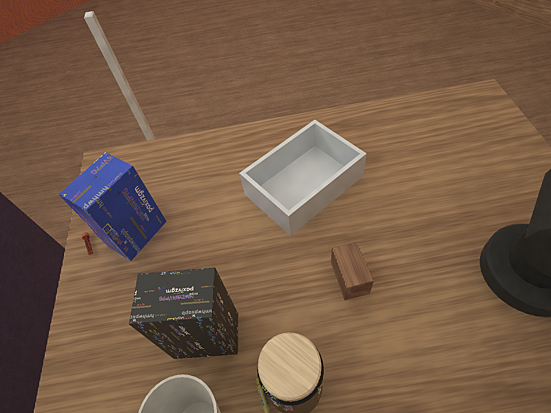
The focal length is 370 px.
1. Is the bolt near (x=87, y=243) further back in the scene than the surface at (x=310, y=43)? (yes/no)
No
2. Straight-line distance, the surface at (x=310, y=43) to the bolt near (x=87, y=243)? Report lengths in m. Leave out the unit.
2.388
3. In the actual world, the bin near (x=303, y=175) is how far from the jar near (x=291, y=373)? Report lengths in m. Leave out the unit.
0.405
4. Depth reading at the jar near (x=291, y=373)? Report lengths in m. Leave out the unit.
0.400
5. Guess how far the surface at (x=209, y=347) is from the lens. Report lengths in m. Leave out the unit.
0.508
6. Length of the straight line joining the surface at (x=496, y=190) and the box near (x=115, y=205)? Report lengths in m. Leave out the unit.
0.650
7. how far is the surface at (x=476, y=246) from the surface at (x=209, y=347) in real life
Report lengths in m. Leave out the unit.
0.452
